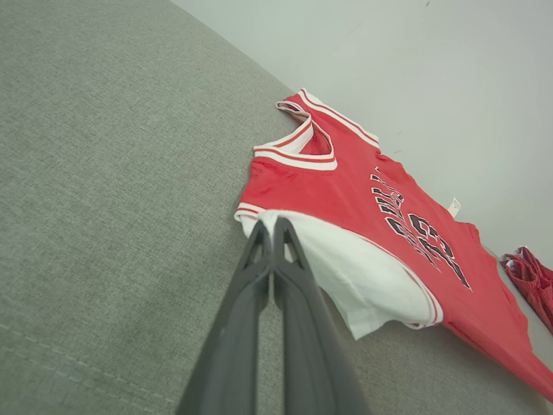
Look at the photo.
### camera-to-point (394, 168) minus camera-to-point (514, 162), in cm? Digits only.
-22.6

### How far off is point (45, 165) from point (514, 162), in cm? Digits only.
84.4

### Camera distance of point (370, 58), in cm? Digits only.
56.0

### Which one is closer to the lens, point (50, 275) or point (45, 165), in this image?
point (50, 275)

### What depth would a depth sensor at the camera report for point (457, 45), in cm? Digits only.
53.0

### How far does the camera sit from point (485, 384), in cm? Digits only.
25.4

